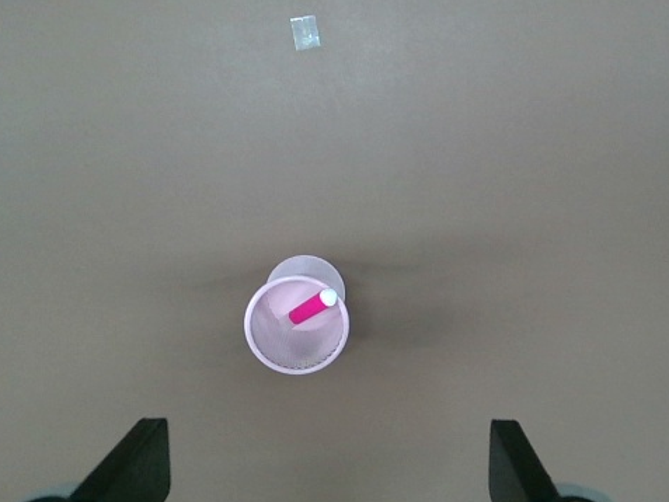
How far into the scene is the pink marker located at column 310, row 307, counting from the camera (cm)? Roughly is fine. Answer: 50 centimetres
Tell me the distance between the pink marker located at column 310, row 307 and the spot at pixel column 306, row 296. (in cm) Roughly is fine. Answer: 3 centimetres
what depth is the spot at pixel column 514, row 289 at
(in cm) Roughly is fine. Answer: 56 centimetres
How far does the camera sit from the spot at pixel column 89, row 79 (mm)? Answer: 526 millimetres
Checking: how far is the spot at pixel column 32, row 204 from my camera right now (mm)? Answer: 553 millimetres
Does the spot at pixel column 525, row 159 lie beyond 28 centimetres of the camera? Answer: Yes
